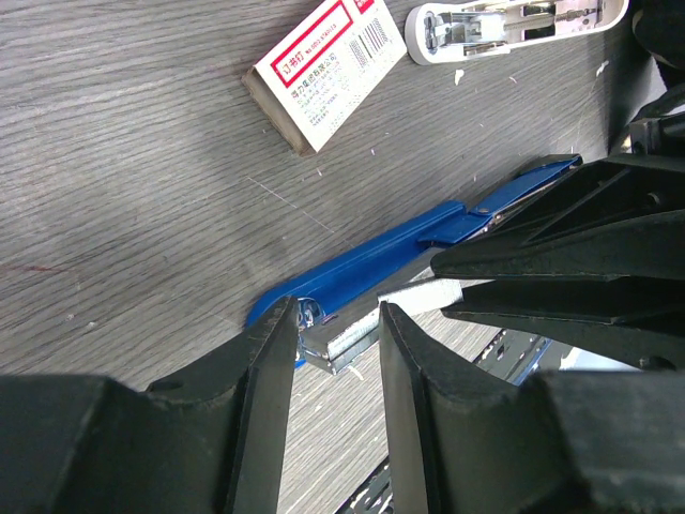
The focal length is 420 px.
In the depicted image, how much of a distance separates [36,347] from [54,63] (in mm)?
82

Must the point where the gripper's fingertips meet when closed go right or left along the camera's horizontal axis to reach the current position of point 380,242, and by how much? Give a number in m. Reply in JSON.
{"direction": "right", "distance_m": 0.021}

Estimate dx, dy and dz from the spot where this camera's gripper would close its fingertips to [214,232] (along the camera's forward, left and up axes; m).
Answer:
(0.006, 0.045, 0.026)

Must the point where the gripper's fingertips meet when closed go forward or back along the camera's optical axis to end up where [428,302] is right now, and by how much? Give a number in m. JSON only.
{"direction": "forward", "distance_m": 0.023}

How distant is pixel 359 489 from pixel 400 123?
0.668 feet

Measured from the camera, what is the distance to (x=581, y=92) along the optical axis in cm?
36.1

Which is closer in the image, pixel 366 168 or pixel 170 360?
pixel 170 360

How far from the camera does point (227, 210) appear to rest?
0.518ft

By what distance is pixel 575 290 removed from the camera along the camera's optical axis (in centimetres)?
15.1

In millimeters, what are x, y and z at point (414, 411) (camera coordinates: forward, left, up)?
(75, -13, -27)

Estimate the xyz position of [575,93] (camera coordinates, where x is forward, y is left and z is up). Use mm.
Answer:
(352, -197, 140)

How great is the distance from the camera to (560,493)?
0.033m

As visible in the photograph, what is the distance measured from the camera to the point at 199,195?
150 millimetres

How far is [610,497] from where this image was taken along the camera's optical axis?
2.9 centimetres

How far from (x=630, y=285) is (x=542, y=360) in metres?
0.273

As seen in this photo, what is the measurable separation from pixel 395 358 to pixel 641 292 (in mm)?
95

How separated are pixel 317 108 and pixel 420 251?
0.097 m

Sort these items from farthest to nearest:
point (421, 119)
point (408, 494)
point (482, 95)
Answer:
point (482, 95) > point (421, 119) > point (408, 494)

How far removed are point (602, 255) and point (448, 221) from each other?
11.5 cm

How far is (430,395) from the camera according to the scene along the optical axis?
66 millimetres

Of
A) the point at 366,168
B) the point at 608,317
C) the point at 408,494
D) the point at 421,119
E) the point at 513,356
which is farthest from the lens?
the point at 513,356

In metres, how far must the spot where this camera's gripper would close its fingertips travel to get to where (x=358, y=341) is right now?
0.024

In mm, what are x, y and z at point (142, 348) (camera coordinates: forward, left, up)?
(144, 69, -31)

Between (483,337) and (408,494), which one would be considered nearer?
(408,494)

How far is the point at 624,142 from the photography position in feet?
1.342

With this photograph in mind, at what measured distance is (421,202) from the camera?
23.5cm
